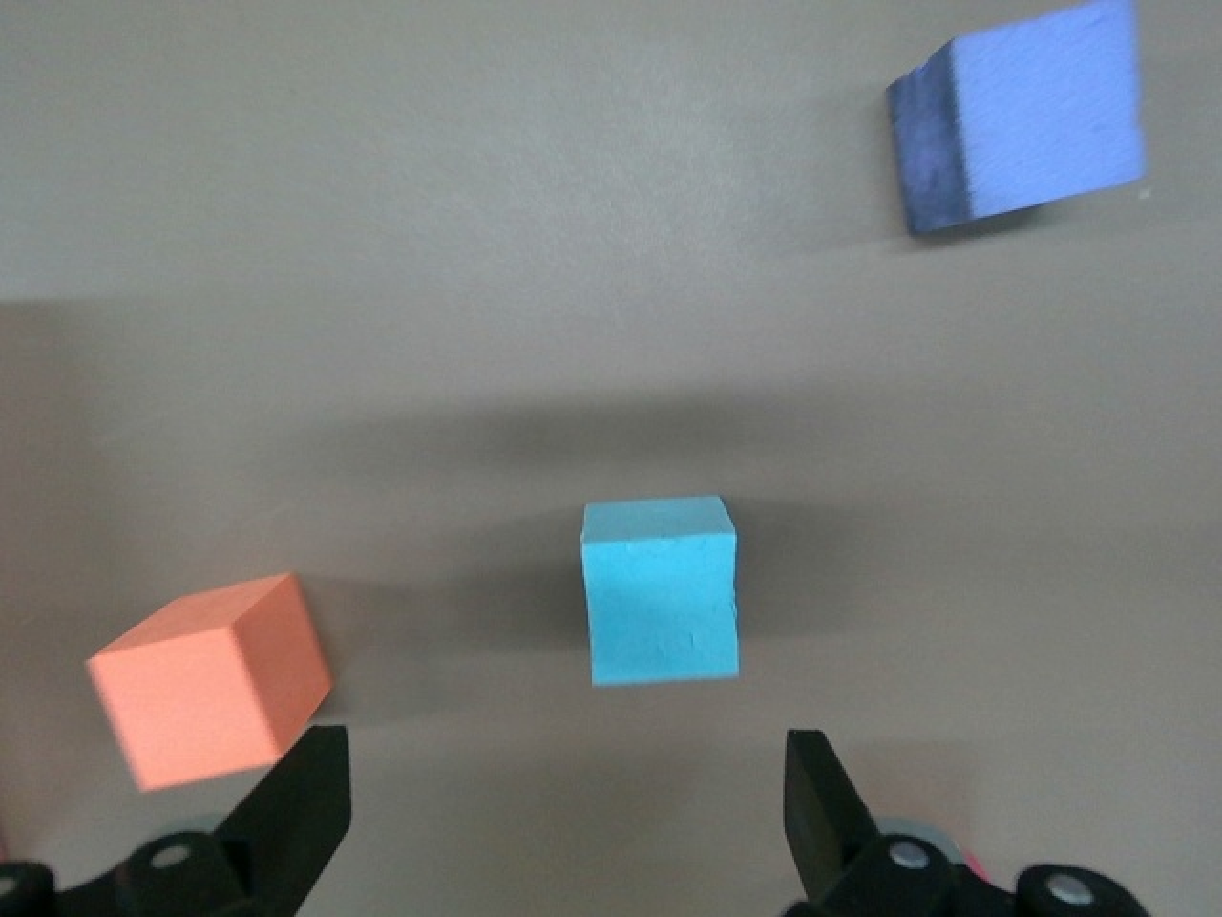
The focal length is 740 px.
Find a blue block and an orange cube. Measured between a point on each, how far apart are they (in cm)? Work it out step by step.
Blue block: at (655, 554), depth ≈ 28.2 cm
Orange cube: at (214, 682), depth ≈ 29.4 cm
Difference in the image plane ≈ 18.3 cm
Depth difference = 29.4 - 28.2 = 1.2 cm
Total distance = sqrt(difference in the image plane^2 + depth difference^2) = sqrt(18.3^2 + 1.2^2) = 18.3 cm
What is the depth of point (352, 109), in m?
0.301
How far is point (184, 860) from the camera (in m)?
0.101
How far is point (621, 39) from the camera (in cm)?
29.5
